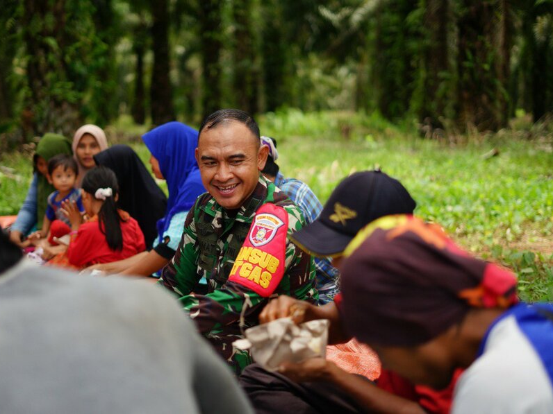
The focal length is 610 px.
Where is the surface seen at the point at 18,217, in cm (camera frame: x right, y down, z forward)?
(-245, 10, 579)

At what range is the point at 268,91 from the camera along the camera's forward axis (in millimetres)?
21295

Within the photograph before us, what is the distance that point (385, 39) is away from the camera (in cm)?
1705

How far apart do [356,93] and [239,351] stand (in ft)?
96.5

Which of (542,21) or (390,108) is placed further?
(390,108)

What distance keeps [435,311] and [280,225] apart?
1.17 m

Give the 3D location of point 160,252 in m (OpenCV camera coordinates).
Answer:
(-0.71, 0.28, 3.75)

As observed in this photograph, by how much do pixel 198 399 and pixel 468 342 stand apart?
661 millimetres

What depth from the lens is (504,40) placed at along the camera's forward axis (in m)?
9.18

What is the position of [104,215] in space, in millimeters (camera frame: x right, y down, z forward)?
(-1250, 61, 4451)

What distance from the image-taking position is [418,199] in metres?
6.84

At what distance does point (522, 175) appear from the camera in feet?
25.3

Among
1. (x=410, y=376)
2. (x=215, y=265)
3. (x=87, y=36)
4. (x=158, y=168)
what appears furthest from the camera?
(x=87, y=36)

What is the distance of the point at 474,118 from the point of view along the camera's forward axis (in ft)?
34.5

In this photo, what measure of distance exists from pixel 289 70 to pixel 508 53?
39.2 feet

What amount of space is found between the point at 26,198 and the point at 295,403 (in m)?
4.45

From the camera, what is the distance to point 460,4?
10.2 m

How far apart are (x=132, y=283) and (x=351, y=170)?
7828 mm

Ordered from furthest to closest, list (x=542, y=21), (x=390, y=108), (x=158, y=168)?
1. (x=390, y=108)
2. (x=542, y=21)
3. (x=158, y=168)

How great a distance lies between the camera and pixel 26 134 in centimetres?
951

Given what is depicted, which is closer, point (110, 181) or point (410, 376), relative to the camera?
point (410, 376)

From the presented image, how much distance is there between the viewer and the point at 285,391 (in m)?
2.29

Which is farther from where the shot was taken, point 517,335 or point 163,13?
point 163,13
